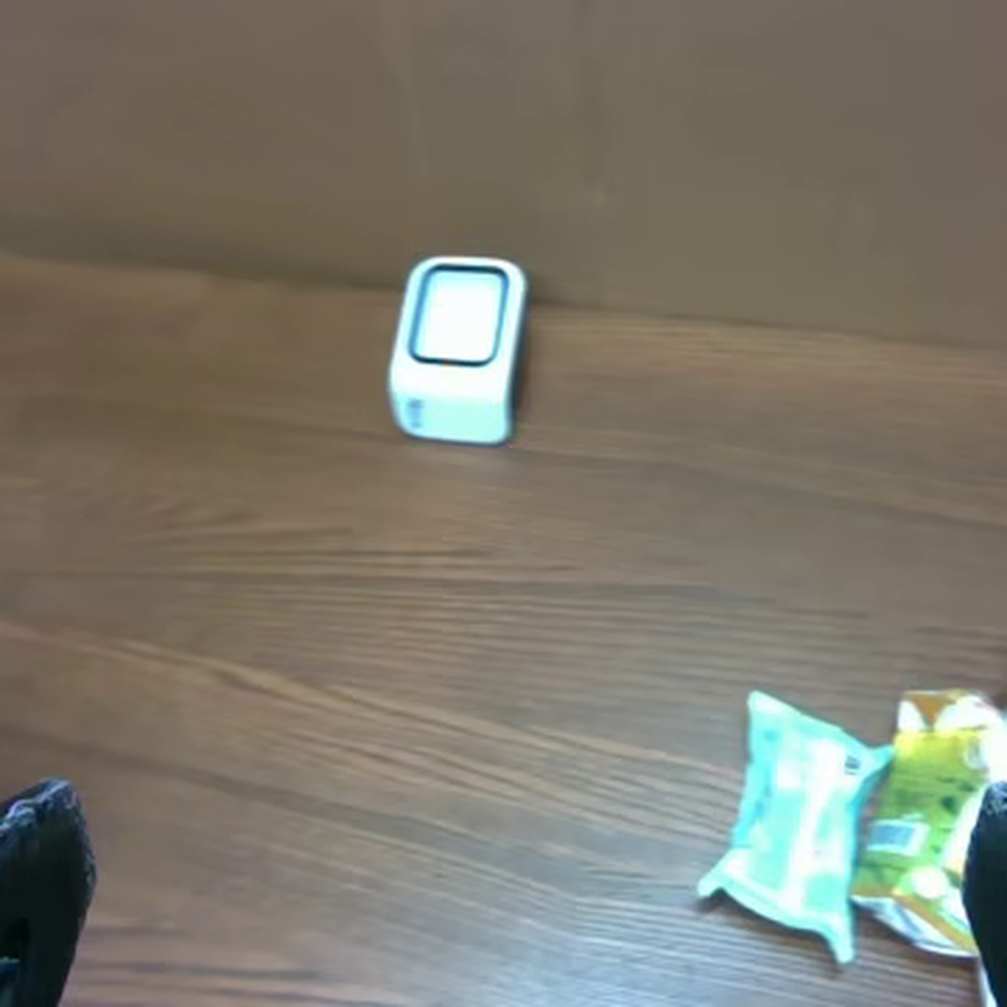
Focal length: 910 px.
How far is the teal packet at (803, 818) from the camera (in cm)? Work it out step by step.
Actual span: about 11.1 cm
Edge pixels: (775, 922), (829, 725)
Span in the image = sqrt((829 - 775)^2 + (922 - 725)^2) = 204 px
Distance from the camera = focal length * actual span / span in the image = 910 * 11.1 / 204 = 49.5 cm
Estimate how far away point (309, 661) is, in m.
0.61
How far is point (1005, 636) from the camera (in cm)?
57.0
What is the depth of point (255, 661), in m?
0.62
